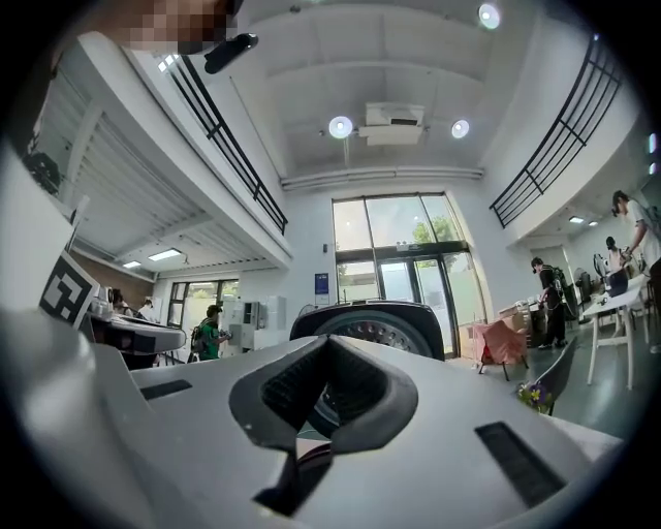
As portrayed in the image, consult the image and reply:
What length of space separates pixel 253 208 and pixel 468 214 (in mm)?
5033

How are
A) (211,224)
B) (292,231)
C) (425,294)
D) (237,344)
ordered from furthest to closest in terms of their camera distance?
(292,231), (425,294), (237,344), (211,224)

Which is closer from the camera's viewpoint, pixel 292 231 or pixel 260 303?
pixel 260 303

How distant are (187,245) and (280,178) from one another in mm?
2951

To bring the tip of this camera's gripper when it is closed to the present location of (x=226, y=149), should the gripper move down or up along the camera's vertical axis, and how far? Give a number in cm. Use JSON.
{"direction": "up", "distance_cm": 180.0}

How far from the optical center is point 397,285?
10.832 ft

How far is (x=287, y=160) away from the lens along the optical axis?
3.916 meters

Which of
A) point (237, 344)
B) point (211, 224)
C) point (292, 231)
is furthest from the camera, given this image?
point (292, 231)

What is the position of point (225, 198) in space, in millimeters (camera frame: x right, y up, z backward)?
(-1257, 760, -1611)

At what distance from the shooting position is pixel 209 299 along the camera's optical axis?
3.819m

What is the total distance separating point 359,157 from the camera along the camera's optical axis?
13.519ft

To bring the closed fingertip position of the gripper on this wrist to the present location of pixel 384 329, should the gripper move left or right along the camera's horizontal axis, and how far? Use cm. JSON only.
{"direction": "right", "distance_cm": 9.8}

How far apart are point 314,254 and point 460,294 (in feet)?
11.654

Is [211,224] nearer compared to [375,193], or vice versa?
[211,224]

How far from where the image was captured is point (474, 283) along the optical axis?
9.821 ft

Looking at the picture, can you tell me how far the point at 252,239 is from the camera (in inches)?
87.90

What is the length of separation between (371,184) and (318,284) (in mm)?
3117

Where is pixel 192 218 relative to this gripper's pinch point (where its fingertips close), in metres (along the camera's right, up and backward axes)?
(-2.101, 0.719, -1.796)

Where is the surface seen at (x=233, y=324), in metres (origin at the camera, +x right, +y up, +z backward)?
(-1.945, -1.284, -2.761)

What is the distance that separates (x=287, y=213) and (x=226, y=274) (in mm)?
2355

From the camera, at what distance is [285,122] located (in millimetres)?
3083

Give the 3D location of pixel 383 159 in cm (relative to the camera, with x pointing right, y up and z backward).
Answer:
(161.5, 306.3, -406.4)

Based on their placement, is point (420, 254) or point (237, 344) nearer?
point (237, 344)

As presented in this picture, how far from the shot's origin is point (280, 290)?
333.2 centimetres

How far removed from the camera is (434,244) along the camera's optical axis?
3.471 m

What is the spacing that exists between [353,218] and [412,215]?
162.5 centimetres

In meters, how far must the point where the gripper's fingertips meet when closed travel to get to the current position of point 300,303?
3.230
